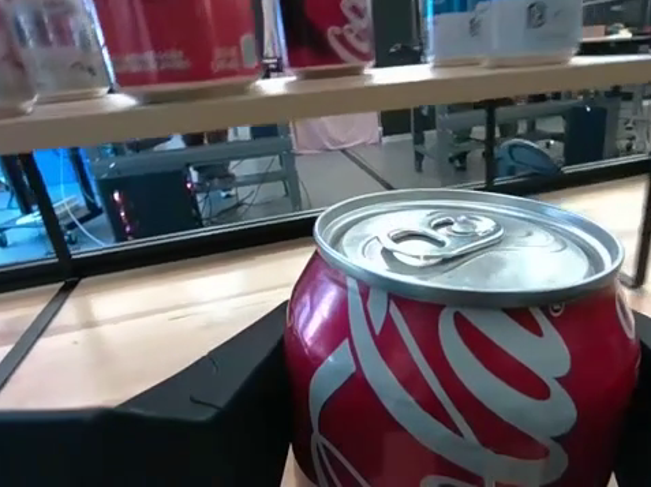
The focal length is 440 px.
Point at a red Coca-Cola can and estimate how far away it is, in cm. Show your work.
Position in the image: (178, 37)
Opposite edges: (108, 48), (255, 48)
Span in the image = 255 - 108 = 147 px
Real span ≈ 5.7 cm
Distance = focal length · real span / span in the image = 440 · 5.7 / 147 = 17.1 cm
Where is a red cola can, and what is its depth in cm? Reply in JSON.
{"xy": [463, 352], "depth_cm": 5.9}
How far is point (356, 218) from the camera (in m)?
0.085
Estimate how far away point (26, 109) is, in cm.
18.2
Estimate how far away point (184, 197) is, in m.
2.679
